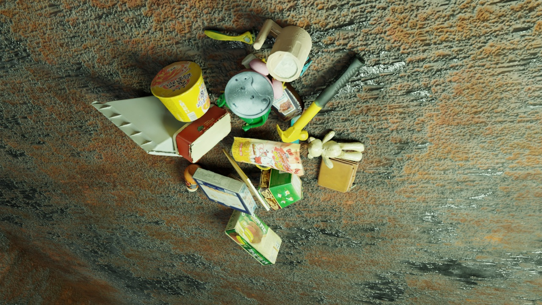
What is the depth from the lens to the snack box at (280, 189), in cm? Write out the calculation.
Edge pixels: (258, 189), (301, 189)
Physical size across the line of sight ≈ 13.8 cm
Apparent size = 301 - 258 = 43 px
Focal length ≈ 390 px
Distance = focal length · physical size / apparent size = 390 · 13.8 / 43 = 125.2 cm
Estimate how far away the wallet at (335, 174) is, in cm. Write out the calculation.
Edge pixels: (319, 169), (355, 178)
Physical size across the line of sight ≈ 11.0 cm
Apparent size = √((355 - 319)² + (178 - 169)²) = 37 px
Distance = focal length · physical size / apparent size = 390 · 11.0 / 37 = 115.9 cm
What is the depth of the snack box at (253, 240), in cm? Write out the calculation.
Edge pixels: (230, 217), (277, 256)
Physical size across the line of sight ≈ 23.2 cm
Apparent size = √((277 - 230)² + (256 - 217)²) = 61 px
Distance = focal length · physical size / apparent size = 390 · 23.2 / 61 = 148.3 cm
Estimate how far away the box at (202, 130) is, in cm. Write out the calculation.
Edge pixels: (179, 153), (227, 111)
Physical size across the line of sight ≈ 17.9 cm
Apparent size = √((227 - 179)² + (153 - 111)²) = 64 px
Distance = focal length · physical size / apparent size = 390 · 17.9 / 64 = 109.1 cm
